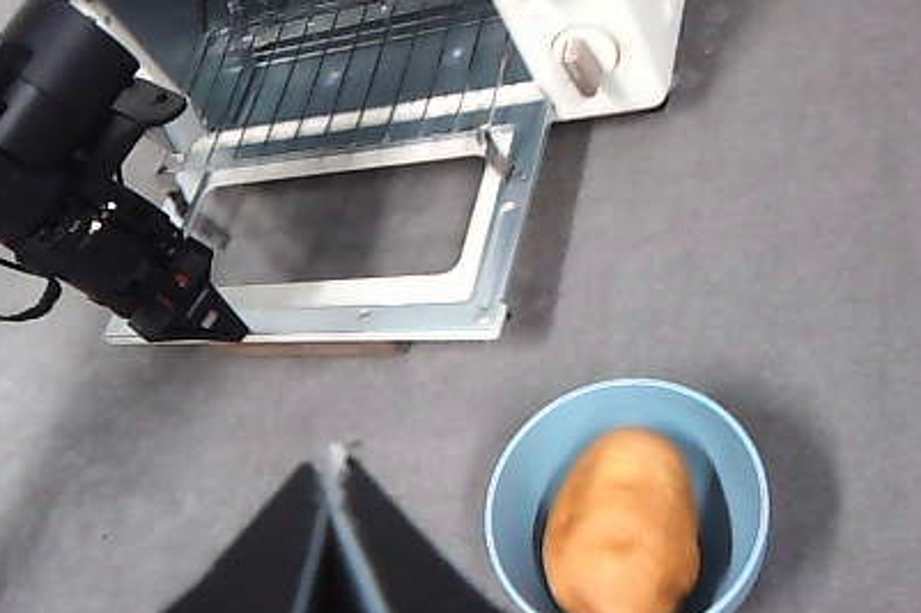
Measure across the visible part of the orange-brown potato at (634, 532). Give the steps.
Physical span ≈ 6.3 cm
Opposite edges: (545, 532), (697, 532)
Span in pixels = 697 − 545 = 152 px
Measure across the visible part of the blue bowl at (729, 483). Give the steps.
Physical span ≈ 11.9 cm
Opposite edges: (485, 514), (768, 514)
Span in pixels = 768 − 485 = 283 px
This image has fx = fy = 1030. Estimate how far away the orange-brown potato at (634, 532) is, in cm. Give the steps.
Depth = focal length × physical span / span in pixels = 1030 × 6.3 / 152 = 42.7 cm
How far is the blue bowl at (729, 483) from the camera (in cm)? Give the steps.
Depth = focal length × physical span / span in pixels = 1030 × 11.9 / 283 = 43.3 cm
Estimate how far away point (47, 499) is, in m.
0.70
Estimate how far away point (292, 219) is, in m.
0.73
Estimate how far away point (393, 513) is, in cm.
11.3
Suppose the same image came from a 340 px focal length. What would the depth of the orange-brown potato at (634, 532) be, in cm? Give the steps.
Depth = focal length × physical span / span in pixels = 340 × 6.3 / 152 = 14.1 cm
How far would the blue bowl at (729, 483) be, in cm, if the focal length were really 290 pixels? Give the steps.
Depth = focal length × physical span / span in pixels = 290 × 11.9 / 283 = 12.2 cm
